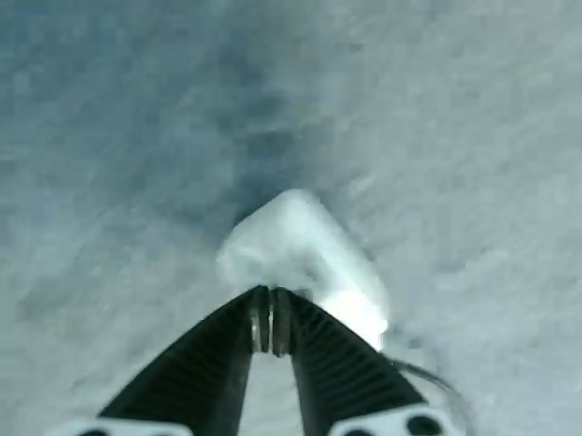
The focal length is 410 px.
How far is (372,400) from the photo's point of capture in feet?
0.28

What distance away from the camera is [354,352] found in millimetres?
98

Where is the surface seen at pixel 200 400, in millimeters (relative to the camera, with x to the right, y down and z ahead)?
(-21, 38, 86)

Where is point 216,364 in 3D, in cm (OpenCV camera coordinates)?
(-1.9, 3.4, 9.5)

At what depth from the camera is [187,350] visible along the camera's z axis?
0.10 metres

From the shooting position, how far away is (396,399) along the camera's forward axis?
0.09 meters

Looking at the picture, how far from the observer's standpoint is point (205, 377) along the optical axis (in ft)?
0.30

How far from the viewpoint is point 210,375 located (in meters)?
0.09

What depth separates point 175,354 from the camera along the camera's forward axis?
94 mm

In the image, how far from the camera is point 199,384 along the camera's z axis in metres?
0.09

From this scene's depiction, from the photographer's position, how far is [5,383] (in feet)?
0.46
